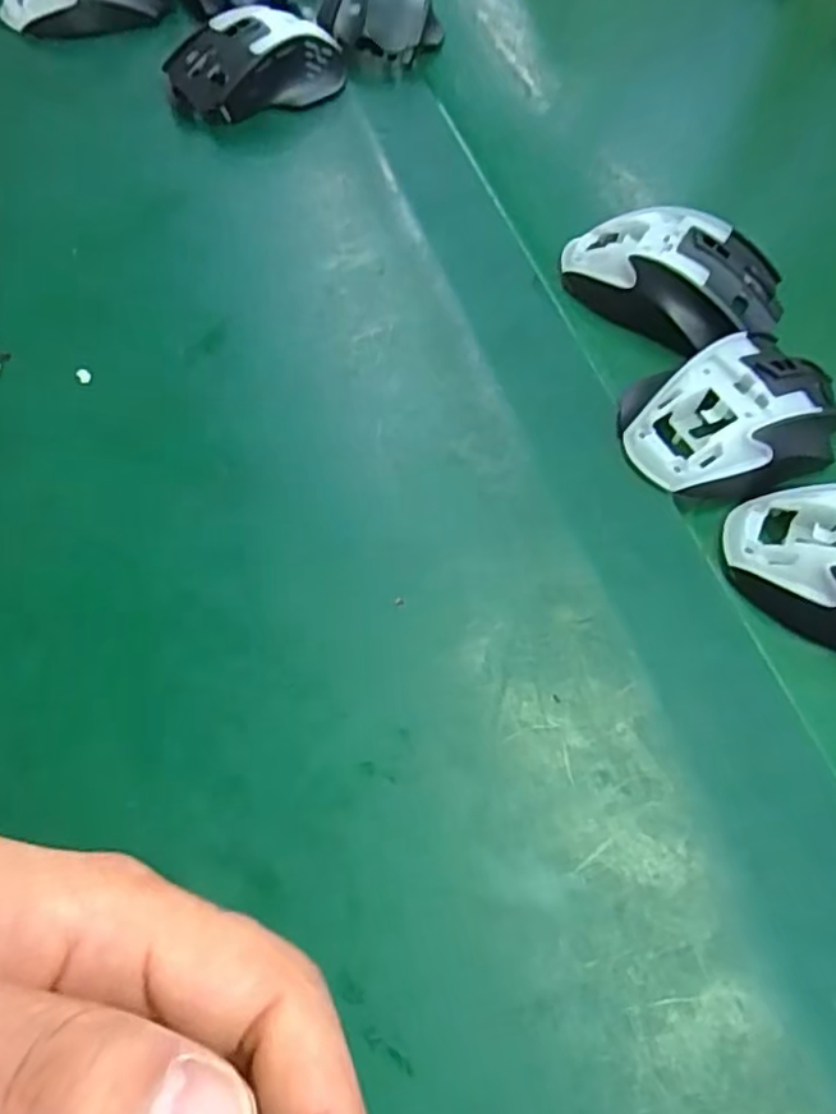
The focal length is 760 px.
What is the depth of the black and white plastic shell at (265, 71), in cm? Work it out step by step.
Edges: (168, 82), (340, 45)
Physical span ≈ 11.1 cm
Span in the image = √((340 - 168)² + (82 - 45)²) = 176 px
Distance = focal length × physical span / span in the image = 760 × 11.1 / 176 = 47.9 cm
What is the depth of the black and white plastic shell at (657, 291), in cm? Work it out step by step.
Edges: (571, 240), (773, 335)
Physical span ≈ 11.7 cm
Span in the image = √((773 - 571)² + (335 - 240)²) = 223 px
Distance = focal length × physical span / span in the image = 760 × 11.7 / 223 = 39.9 cm
